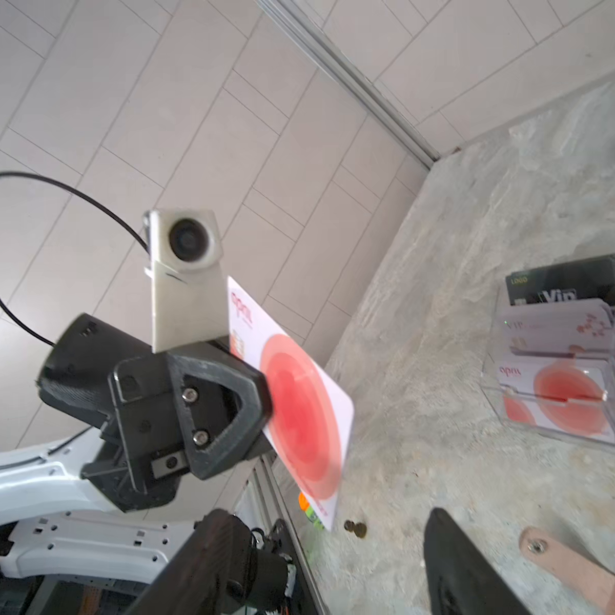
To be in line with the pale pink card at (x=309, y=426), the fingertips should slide 0.6 centimeters to the left.
